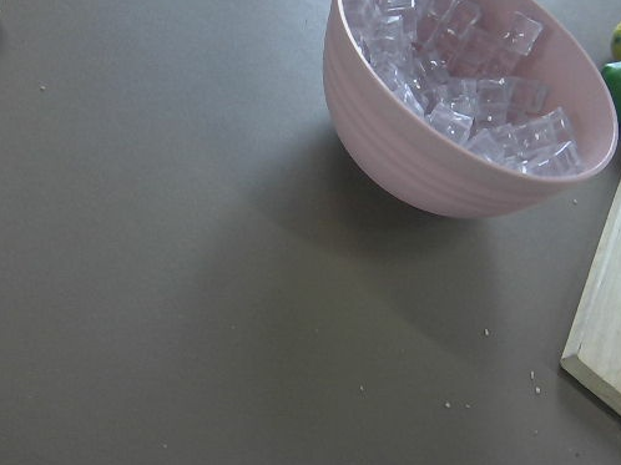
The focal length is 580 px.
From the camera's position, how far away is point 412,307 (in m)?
0.35

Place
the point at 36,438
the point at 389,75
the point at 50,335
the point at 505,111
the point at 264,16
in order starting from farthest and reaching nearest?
the point at 264,16, the point at 505,111, the point at 389,75, the point at 50,335, the point at 36,438

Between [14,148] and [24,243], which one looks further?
[14,148]

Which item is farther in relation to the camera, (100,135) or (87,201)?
(100,135)

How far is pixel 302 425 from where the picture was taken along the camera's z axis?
288mm

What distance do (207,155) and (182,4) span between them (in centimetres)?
13.8

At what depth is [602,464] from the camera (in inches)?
13.54

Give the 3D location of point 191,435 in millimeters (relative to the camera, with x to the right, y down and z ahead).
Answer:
(-55, 94, 265)

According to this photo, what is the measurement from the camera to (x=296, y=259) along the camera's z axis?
1.119 feet

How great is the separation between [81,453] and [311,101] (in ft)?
0.91

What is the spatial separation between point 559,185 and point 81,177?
0.852 feet

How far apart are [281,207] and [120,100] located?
0.384 feet

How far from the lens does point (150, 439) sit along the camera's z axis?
0.847ft

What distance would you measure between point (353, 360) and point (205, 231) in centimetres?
11.0

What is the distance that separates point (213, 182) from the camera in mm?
349

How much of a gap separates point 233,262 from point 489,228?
19.8cm

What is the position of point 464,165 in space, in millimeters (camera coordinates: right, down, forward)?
(80, -35, 302)

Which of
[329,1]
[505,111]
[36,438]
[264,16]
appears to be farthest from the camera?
[329,1]

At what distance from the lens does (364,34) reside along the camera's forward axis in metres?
0.36

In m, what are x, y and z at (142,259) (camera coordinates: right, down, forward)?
(-0.088, 0.014, 0.305)

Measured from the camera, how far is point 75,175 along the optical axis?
0.32m

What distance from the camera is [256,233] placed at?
0.34 m

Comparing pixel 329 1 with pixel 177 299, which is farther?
pixel 329 1
